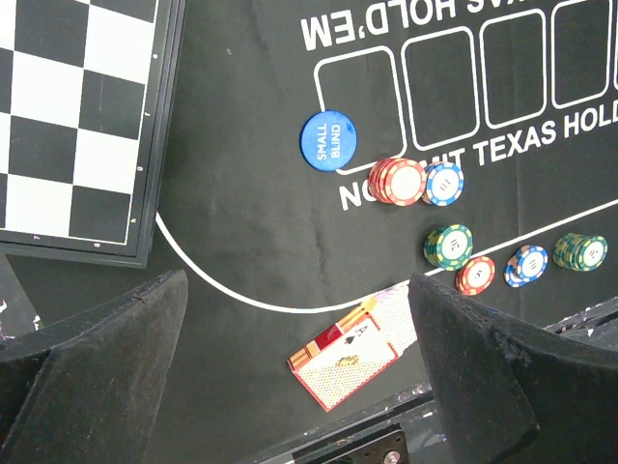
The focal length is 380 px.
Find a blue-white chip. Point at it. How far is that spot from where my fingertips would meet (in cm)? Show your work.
Where the fingertips would meet: pixel (297, 281), depth ≈ 14.9 cm
Blue-white chip: pixel (329, 140), depth ≈ 31.4 cm
Forward = object depth - fingertip depth = 31.4 - 14.9 = 16.5 cm
Right of the fingertips ≈ 2.5 cm
Down from the fingertips ≈ -9.6 cm
Distance = sqrt(forward^2 + right^2 + down^2) = sqrt(16.5^2 + 2.5^2 + (-9.6)^2) = 19.3 cm
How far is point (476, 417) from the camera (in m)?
0.095
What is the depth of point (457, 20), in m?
0.320
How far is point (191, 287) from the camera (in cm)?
32.1
